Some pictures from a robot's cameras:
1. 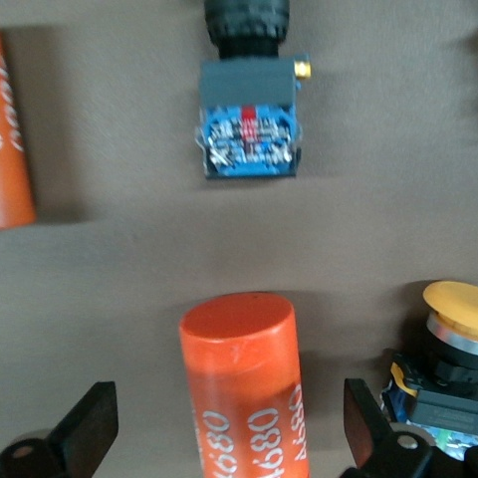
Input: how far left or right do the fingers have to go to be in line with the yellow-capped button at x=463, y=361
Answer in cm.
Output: 9 centimeters to the right.
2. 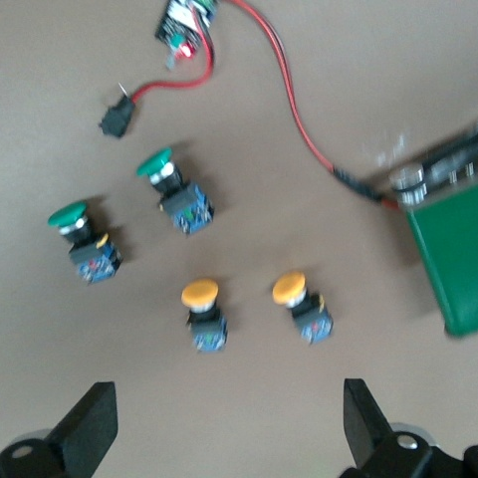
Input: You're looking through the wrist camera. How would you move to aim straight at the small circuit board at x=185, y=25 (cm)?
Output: 5 centimeters to the left and 23 centimeters up, then it's aligned.
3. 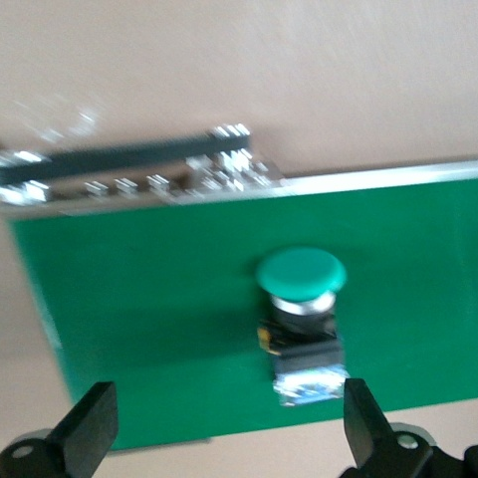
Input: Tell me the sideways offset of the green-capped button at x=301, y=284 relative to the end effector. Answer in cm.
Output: 3 centimeters to the right.
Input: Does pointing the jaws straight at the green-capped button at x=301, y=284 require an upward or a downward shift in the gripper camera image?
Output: That's a move up.
